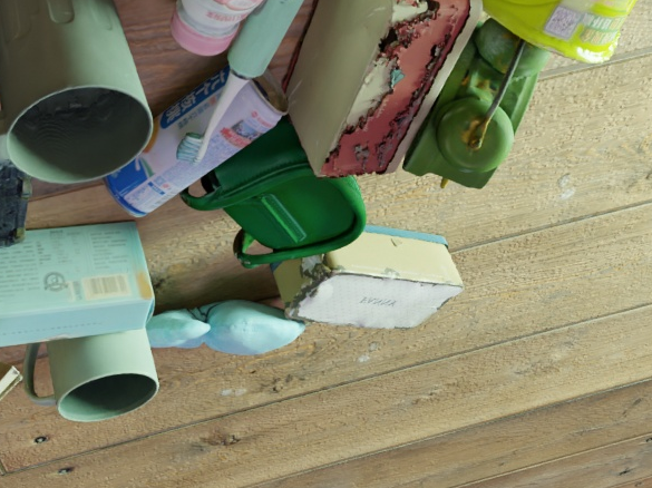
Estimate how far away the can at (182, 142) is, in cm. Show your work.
Endpoints: (110, 195), (275, 78)
Real size ≈ 14.1 cm
Size in the image = √((275 - 110)² + (195 - 78)²) = 202 px
Focal length ≈ 1020 px
Depth = focal length × real size / size in the image = 1020 × 14.1 / 202 = 71.2 cm
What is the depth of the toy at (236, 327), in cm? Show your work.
Endpoints: (149, 319), (302, 333)
Real size ≈ 14.0 cm
Size in the image = √((302 - 149)² + (333 - 319)²) = 154 px
Depth = focal length × real size / size in the image = 1020 × 14.0 / 154 = 92.7 cm
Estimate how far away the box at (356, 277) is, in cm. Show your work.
Endpoints: (285, 312), (447, 245)
Real size ≈ 16.1 cm
Size in the image = √((447 - 285)² + (312 - 245)²) = 175 px
Depth = focal length × real size / size in the image = 1020 × 16.1 / 175 = 93.8 cm
